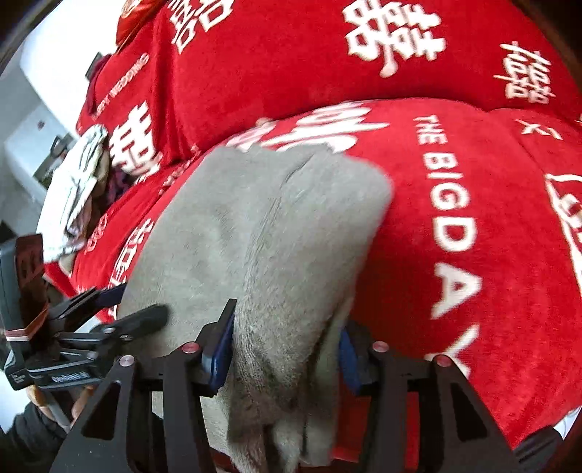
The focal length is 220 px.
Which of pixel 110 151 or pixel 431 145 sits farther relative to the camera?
pixel 110 151

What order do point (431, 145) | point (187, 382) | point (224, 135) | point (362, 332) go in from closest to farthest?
point (187, 382), point (362, 332), point (431, 145), point (224, 135)

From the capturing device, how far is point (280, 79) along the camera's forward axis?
1.163 ft

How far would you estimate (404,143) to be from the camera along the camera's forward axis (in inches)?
8.38

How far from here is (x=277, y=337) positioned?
9.2 cm

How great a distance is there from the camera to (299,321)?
0.309 ft

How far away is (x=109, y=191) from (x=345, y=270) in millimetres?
969

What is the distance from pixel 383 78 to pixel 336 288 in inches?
16.38

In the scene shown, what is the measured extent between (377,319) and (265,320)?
0.076 m

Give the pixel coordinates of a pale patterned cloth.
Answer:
(76,182)

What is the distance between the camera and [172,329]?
0.137m

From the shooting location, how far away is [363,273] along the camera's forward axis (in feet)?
0.482

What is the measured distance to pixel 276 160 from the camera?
0.197 meters

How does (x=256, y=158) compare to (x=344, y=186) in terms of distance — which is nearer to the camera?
(x=344, y=186)

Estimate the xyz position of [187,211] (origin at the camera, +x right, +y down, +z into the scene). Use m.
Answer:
(-0.090, -0.034, 0.190)

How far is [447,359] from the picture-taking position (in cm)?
6.1

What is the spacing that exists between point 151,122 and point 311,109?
0.506m

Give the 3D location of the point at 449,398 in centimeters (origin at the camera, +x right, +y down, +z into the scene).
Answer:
(5.2, 4.8, 4.5)
